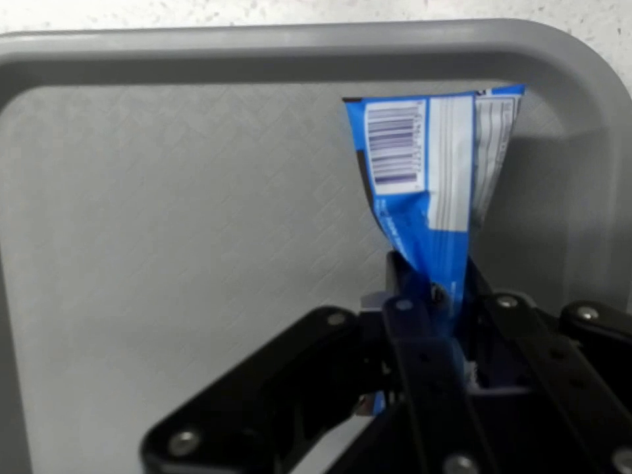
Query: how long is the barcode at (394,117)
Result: approx. 0.026 m
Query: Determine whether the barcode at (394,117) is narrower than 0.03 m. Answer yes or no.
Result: yes
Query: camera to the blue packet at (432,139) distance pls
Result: approx. 0.137 m
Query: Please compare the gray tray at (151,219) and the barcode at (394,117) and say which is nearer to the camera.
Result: the barcode
